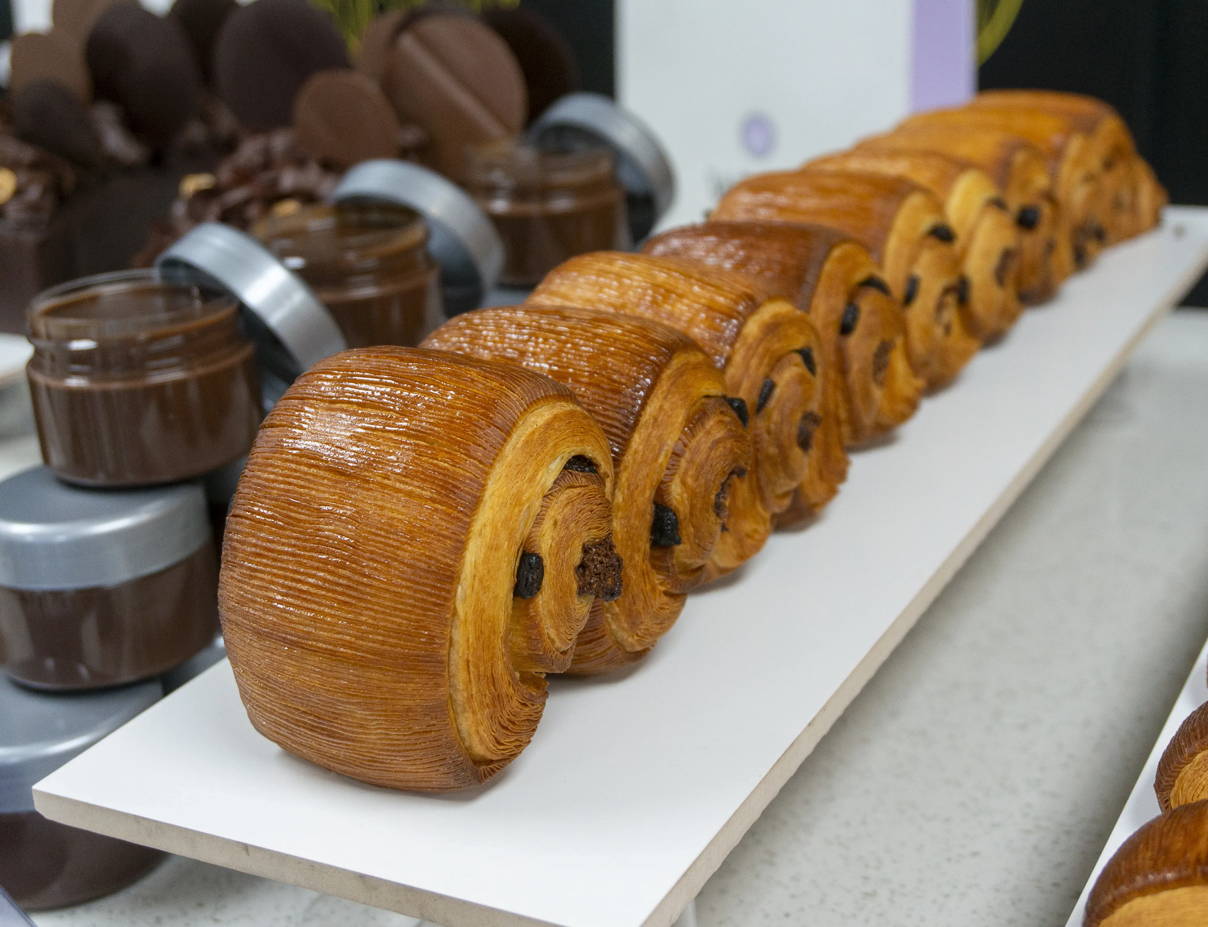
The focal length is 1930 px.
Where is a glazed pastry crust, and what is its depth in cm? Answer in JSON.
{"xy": [407, 562], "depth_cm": 42.1}
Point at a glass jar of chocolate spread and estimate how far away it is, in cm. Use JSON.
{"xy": [140, 380], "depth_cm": 54.0}
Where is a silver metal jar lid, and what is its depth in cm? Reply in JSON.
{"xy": [256, 290], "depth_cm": 57.1}
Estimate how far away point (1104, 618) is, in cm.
65.0
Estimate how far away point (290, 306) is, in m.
0.573
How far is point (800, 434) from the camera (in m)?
0.524
